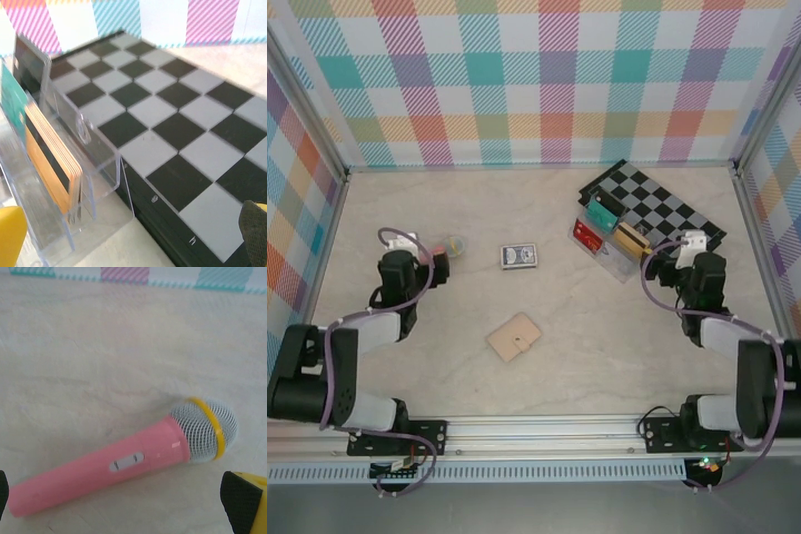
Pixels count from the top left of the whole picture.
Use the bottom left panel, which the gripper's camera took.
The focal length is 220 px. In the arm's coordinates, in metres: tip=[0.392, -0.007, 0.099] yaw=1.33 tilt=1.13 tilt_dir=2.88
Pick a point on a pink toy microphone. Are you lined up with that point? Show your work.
Pink toy microphone: pixel (104, 467)
Spot straight below the gripper: (108, 520)
Error right in the picture: about -0.004 m
Error up in the picture: about 0.029 m
Picture right, in the arm's axes = (cos(yaw), sin(yaw)) = (cos(1.33), sin(1.33)) = (0.238, 0.971)
Picture up, in the arm's axes = (-sin(yaw), cos(yaw)) = (-0.971, 0.238)
Move = error right * picture right + error up * picture up = -0.004 * (0.238, 0.971) + 0.029 * (-0.971, 0.238) = (-0.029, 0.003) m
Goal = tip + move = (0.392, -0.007) + (-0.029, 0.003) = (0.363, -0.004) m
Distance to move = sqrt((-0.029)^2 + 0.003^2) = 0.029 m
Lined up (within 0.02 m)? 0.029 >= 0.02, so no
